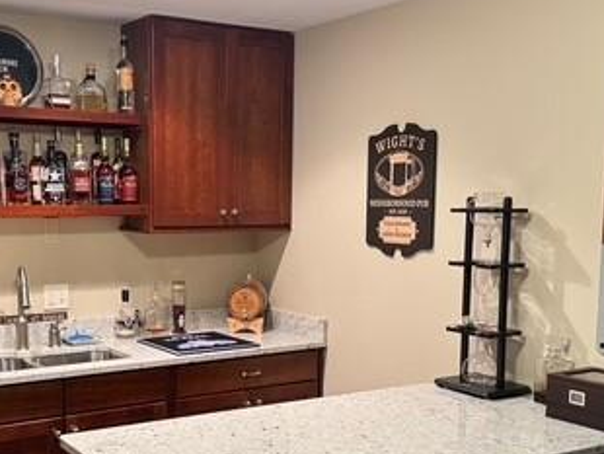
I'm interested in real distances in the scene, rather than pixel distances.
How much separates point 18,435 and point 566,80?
229cm

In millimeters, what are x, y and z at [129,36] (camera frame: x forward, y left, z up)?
(3939, 767, 840)

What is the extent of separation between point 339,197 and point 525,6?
1.19m

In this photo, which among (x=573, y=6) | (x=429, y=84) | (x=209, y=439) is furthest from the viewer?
(x=429, y=84)

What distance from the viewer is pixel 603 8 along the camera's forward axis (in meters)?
2.83

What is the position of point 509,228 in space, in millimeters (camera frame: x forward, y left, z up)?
(2964, -684, -11)

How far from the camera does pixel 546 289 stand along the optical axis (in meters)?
2.97

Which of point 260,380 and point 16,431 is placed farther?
point 260,380

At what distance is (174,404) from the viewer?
3575 millimetres

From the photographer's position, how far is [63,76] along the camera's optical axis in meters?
3.84

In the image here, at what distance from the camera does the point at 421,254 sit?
3481 mm

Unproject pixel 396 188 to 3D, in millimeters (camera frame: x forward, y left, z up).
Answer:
(3588, -377, 152)

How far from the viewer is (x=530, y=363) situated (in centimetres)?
303

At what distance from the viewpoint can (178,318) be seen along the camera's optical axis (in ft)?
13.6

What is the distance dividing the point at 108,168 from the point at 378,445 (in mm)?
2012

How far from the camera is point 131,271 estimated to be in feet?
13.5

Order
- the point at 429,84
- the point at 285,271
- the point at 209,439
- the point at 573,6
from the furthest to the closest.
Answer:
1. the point at 285,271
2. the point at 429,84
3. the point at 573,6
4. the point at 209,439

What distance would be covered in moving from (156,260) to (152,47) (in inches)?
39.9

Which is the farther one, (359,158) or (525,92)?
(359,158)

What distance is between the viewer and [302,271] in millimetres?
4179

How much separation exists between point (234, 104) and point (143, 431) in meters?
1.98

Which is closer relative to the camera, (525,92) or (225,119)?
(525,92)

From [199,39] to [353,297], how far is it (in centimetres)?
131
